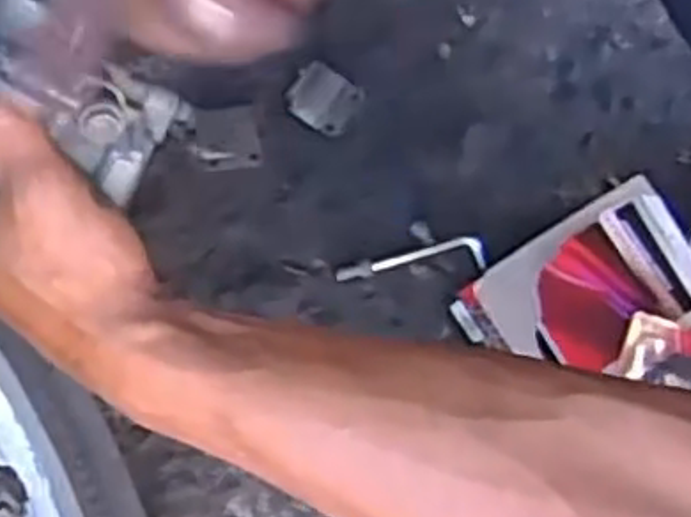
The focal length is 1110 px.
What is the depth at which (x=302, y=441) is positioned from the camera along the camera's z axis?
15.26 inches

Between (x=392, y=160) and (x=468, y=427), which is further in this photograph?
(x=392, y=160)

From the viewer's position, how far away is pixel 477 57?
78.5 cm

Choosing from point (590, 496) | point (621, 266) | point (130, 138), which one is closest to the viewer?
point (590, 496)

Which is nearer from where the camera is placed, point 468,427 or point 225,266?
point 468,427

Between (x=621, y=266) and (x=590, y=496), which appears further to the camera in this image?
(x=621, y=266)

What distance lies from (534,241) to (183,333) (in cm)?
37.0

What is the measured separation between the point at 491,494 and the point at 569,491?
0.025 meters

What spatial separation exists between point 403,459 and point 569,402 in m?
0.060

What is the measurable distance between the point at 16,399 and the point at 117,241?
214 mm

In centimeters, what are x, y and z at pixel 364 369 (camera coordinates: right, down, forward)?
(0.7, 3.9, 39.2)

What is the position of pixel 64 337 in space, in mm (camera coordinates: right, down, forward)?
(-103, 29, 401)

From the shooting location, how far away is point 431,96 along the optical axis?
2.544ft

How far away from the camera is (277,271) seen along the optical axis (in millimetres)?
730

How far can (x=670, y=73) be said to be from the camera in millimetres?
785

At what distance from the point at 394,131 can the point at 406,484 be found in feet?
1.389

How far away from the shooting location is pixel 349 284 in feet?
2.379

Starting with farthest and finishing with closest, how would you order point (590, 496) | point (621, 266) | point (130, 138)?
1. point (621, 266)
2. point (130, 138)
3. point (590, 496)

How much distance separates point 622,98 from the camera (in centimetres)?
77.9

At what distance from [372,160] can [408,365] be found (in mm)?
380

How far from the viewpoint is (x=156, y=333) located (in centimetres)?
39.6

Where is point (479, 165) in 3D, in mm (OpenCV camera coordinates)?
(90, -62, 756)

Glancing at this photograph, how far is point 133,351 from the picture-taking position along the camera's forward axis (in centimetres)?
39.4
